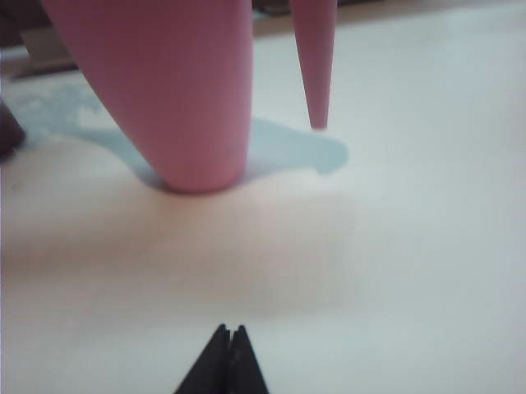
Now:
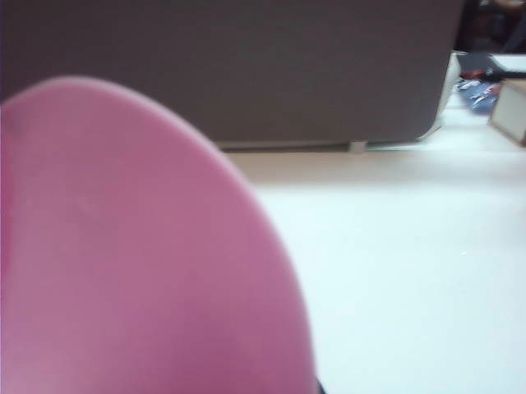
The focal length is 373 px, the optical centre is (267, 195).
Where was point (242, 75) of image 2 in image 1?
out of view
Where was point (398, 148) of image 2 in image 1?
out of view
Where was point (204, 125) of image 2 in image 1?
out of view
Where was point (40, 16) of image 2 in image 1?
out of view
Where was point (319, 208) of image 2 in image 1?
[359, 36]
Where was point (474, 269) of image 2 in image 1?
[470, 49]
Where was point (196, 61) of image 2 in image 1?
out of view
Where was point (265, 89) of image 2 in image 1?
out of view
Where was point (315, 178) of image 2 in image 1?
[356, 21]
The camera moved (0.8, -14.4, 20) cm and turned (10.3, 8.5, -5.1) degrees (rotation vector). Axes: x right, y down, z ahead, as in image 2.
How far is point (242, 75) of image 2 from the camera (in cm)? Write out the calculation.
Match in image 1: out of view, so can't triangulate
Depth: about 49.4 cm
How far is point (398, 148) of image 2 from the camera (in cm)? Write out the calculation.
Match in image 1: out of view, so can't triangulate
Depth: about 58.6 cm
